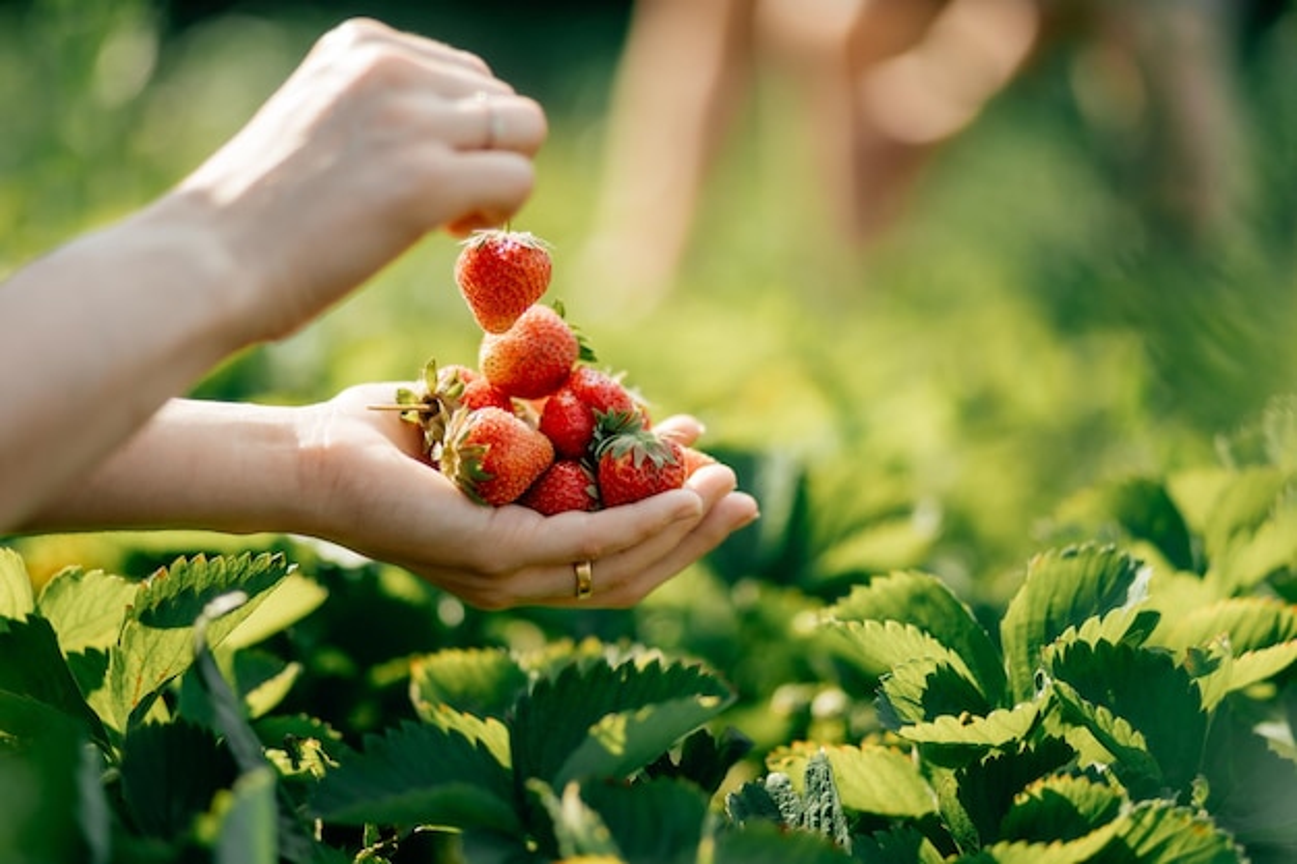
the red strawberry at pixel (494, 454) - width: 4 cm
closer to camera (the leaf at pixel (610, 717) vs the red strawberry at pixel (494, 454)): the leaf
